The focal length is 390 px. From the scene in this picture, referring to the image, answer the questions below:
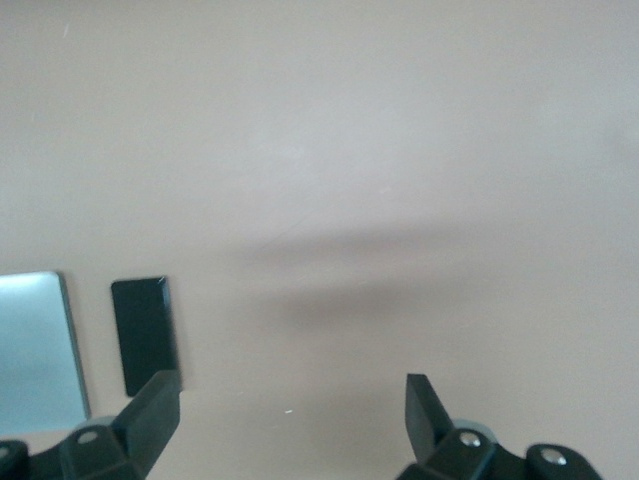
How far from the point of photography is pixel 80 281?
496 mm

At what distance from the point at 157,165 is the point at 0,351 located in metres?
0.325

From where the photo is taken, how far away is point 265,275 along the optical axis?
0.490 metres

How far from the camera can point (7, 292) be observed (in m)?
0.492

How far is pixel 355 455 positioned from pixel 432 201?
0.352m

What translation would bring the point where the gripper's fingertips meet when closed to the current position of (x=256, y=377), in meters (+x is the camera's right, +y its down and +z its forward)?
(-0.076, 0.119, 0.343)

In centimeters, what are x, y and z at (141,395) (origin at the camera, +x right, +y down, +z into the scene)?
(-6.1, 5.2, 12.8)

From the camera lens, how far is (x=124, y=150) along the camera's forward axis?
0.473 m

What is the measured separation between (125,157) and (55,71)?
0.426 feet

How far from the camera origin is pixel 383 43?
45.2 cm

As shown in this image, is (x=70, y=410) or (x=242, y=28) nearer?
(x=242, y=28)

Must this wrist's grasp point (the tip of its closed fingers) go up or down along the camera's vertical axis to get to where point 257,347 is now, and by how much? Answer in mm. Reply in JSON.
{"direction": "down", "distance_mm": 78}

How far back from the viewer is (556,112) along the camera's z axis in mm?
457

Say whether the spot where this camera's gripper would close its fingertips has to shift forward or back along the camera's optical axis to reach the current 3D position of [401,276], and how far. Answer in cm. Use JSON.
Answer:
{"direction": "forward", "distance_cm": 32.3}

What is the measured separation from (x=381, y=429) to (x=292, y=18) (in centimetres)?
52.8

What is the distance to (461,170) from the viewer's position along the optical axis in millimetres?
468

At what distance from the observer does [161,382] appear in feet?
0.448

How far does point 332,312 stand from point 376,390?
12.0cm

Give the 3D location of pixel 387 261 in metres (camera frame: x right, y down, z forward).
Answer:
(0.082, 0.025, 0.484)

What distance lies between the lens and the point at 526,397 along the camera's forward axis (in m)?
0.502

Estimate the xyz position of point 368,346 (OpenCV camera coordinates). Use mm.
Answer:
(60, 135, 498)

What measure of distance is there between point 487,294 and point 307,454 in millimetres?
320

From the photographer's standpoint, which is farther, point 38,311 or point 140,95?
point 38,311

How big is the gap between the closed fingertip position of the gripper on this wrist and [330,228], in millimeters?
326
